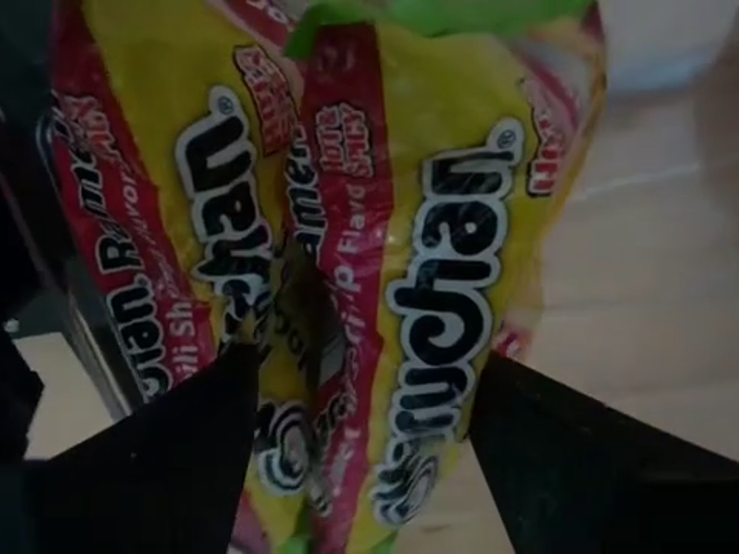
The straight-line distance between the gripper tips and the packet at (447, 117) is 6 cm.
